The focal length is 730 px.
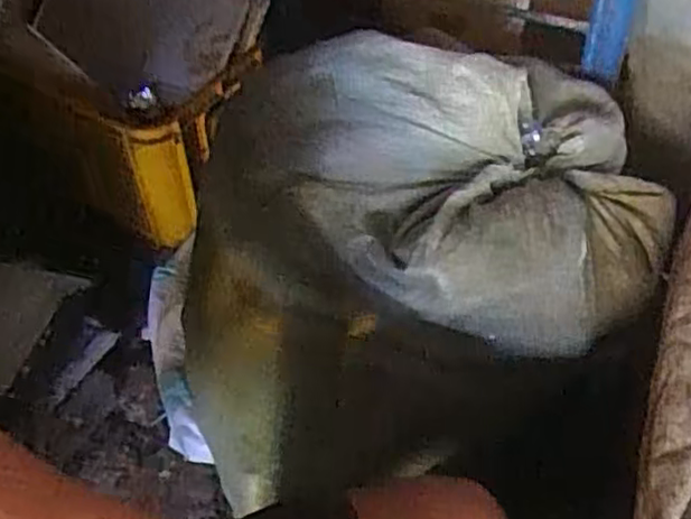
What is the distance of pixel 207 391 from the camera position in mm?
1045

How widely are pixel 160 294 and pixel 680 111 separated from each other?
941mm

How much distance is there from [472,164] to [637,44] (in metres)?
0.432

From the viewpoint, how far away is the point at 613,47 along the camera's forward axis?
1092mm

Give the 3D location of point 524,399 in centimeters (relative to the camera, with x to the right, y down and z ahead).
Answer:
(23.3, 18.2, 93.3)

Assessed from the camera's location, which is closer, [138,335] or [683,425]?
[683,425]

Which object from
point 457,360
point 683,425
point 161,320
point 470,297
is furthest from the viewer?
point 161,320

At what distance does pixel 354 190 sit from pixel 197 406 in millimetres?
406

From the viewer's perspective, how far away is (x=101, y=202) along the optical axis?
1.437 m

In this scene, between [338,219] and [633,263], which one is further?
[633,263]

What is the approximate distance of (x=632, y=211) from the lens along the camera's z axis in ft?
3.240

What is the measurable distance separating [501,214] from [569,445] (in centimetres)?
33.6

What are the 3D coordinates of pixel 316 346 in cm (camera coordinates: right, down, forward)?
(-3.5, 10.8, 91.0)

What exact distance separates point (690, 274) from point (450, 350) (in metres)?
0.292

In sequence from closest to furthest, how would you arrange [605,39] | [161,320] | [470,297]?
[470,297] → [605,39] → [161,320]

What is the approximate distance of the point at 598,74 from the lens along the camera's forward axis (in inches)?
46.50

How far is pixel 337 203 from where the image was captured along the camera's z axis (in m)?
0.871

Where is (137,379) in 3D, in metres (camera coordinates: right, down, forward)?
(-0.345, 0.199, 1.248)

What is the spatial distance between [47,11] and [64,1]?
3.8cm

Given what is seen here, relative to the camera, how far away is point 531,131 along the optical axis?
952 millimetres

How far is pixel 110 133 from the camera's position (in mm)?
1228

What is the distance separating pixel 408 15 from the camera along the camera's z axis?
4.413 feet
